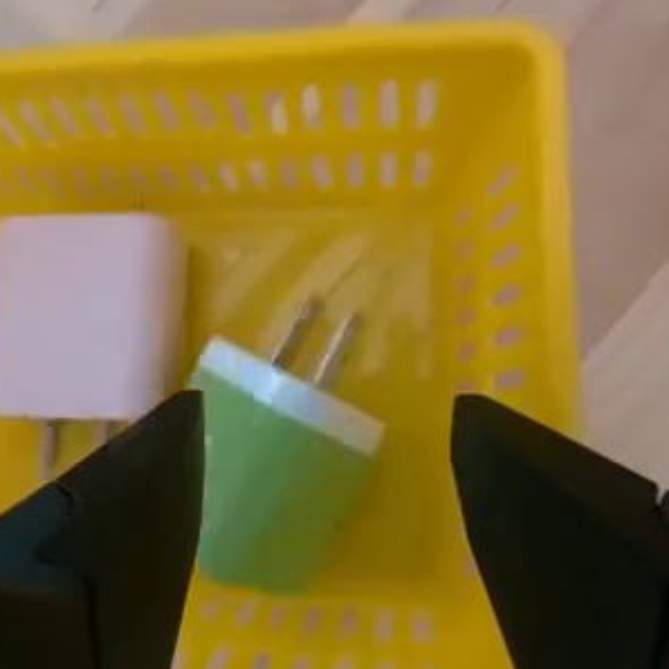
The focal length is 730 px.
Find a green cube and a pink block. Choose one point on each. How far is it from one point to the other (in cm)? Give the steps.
Green cube: at (277, 477), depth: about 14.5 cm
Pink block: at (79, 315), depth: about 15.5 cm
Difference across the image: about 5.2 cm
Depth difference = 15.5 - 14.5 = 1.0 cm
Straight-line distance = sqrt(difference across the image^2 + depth difference^2) = sqrt(5.2^2 + 1.0^2) = 5.3 cm
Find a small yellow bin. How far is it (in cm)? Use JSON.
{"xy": [124, 180], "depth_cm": 16.9}
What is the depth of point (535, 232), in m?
0.12
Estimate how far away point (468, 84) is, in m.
0.13
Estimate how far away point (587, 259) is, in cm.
16.1
